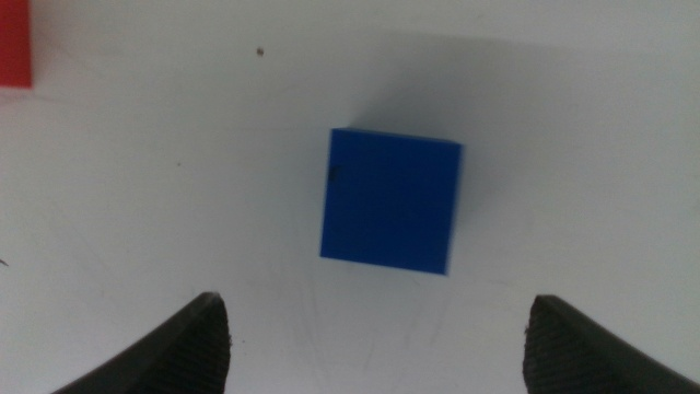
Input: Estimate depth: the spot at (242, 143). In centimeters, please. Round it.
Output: 23 centimeters
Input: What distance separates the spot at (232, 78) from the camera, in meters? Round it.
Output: 0.23 meters
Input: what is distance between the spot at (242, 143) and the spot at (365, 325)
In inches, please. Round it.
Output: 4 inches
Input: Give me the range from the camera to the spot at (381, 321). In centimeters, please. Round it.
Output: 24 centimeters
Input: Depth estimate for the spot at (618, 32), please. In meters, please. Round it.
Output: 0.21 meters
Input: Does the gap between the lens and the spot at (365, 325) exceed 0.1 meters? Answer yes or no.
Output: yes
